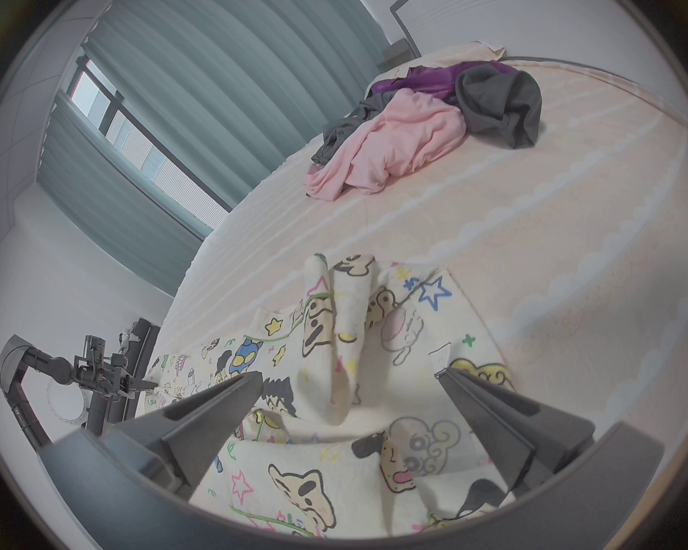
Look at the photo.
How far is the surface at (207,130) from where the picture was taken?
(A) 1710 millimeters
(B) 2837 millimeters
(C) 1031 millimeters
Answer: (C) 1031 millimeters
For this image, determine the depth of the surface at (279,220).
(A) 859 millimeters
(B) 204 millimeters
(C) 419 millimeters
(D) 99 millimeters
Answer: (C) 419 millimeters
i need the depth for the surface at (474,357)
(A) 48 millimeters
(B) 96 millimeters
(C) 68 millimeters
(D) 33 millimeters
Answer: (B) 96 millimeters
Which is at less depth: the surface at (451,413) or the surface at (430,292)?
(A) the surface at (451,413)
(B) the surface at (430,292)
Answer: (A) the surface at (451,413)
